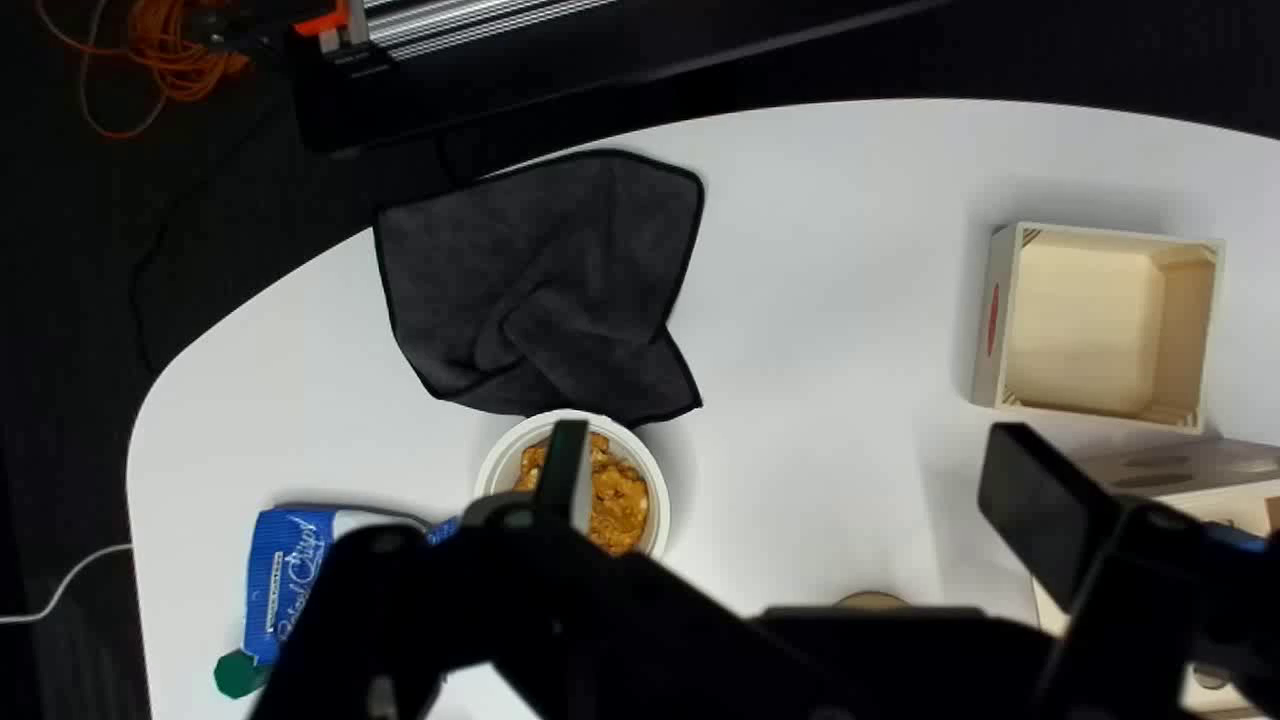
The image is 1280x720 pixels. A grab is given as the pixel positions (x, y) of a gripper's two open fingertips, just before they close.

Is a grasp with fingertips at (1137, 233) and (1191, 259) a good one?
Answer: No

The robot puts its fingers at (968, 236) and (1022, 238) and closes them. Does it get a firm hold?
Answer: No

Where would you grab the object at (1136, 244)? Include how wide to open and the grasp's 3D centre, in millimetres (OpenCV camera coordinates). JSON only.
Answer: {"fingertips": [[1059, 213], [1059, 262]], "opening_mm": 36, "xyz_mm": [301, -91, 534]}

